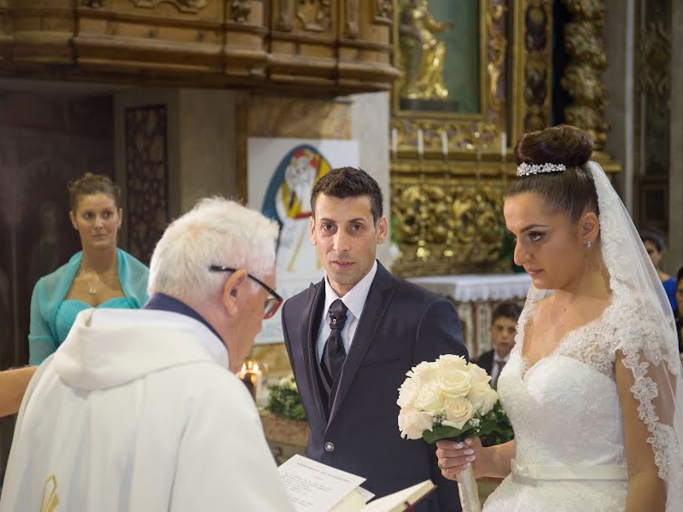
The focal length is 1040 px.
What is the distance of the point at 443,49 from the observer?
10720 millimetres

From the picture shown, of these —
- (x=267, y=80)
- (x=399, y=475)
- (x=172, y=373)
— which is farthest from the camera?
(x=267, y=80)

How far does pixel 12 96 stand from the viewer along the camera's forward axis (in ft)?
24.0

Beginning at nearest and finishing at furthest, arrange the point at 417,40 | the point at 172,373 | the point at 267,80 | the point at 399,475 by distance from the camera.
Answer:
the point at 172,373 < the point at 399,475 < the point at 267,80 < the point at 417,40

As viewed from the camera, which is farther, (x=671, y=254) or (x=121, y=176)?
(x=671, y=254)

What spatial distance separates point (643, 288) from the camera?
9.88 ft

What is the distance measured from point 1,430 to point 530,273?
5.23 m

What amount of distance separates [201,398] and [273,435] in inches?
153

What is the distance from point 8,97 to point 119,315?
18.1ft

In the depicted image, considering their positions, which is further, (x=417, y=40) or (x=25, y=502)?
(x=417, y=40)

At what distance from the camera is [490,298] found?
32.6 ft

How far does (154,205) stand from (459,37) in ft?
16.2

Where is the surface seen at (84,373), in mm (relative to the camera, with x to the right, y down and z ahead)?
(-541, 247, 2189)

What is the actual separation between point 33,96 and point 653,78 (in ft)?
24.4

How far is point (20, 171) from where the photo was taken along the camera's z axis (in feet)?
24.3

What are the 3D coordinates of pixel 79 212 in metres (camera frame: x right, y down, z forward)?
(-1.32, -0.22, 5.24)

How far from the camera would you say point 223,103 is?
23.6 feet

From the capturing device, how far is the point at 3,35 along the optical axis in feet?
18.3

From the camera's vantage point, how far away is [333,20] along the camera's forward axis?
22.5 ft

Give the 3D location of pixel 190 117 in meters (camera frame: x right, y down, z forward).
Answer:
(-1.02, -0.94, 7.06)

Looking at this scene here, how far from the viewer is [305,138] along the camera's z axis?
7519 mm

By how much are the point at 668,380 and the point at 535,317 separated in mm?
559
